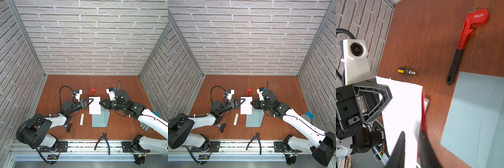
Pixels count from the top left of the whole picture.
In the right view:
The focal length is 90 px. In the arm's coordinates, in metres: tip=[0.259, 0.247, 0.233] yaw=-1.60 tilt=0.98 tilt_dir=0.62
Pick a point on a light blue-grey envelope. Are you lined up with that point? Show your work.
Light blue-grey envelope: at (487, 116)
Where the gripper would land, going straight down: (417, 133)
Offset right in the image ≈ 0.046 m
Offset up in the image ≈ 0.005 m
Image right, in the arm's axes = (cos(yaw), sin(yaw)) = (cos(-1.60), sin(-1.60)) = (-0.029, -1.000)
Image up, in the arm's axes = (-sin(yaw), cos(yaw)) = (1.000, -0.029)
Move = offset right × image right + offset up × image up = 0.046 × (-0.029, -1.000) + 0.005 × (1.000, -0.029) = (0.004, -0.046) m
Target = tip + move = (0.259, 0.247) + (0.004, -0.046) = (0.263, 0.201) m
Length of the move = √(0.004² + (-0.046)²) = 0.046 m
Lined up (within 0.02 m)? 0.046 ≥ 0.02, so no
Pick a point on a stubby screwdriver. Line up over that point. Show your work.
Stubby screwdriver: at (406, 71)
Where the gripper would land, going straight down: (417, 133)
Offset right in the image ≈ -0.215 m
Offset up in the image ≈ 0.175 m
Image right, in the arm's axes = (cos(yaw), sin(yaw)) = (cos(-1.60), sin(-1.60)) = (-0.029, -1.000)
Image up, in the arm's axes = (-sin(yaw), cos(yaw)) = (1.000, -0.029)
Move = offset right × image right + offset up × image up = -0.215 × (-0.029, -1.000) + 0.175 × (1.000, -0.029) = (0.181, 0.210) m
Target = tip + move = (0.259, 0.247) + (0.181, 0.210) = (0.440, 0.457) m
Length of the move = √(0.181² + 0.210²) = 0.277 m
Lined up before moving (within 0.02 m)? 0.277 ≥ 0.02, so no
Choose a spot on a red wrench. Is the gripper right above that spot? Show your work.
Red wrench: at (465, 36)
Where the gripper would land, going straight down: (417, 133)
Offset right in the image ≈ 0.030 m
Offset up in the image ≈ 0.221 m
Image right, in the arm's axes = (cos(yaw), sin(yaw)) = (cos(-1.60), sin(-1.60)) = (-0.029, -1.000)
Image up, in the arm's axes = (-sin(yaw), cos(yaw)) = (1.000, -0.029)
Move = offset right × image right + offset up × image up = 0.030 × (-0.029, -1.000) + 0.221 × (1.000, -0.029) = (0.220, -0.036) m
Target = tip + move = (0.259, 0.247) + (0.220, -0.036) = (0.479, 0.211) m
Length of the move = √(0.220² + (-0.036)²) = 0.223 m
Lined up (within 0.02 m)? 0.223 ≥ 0.02, so no
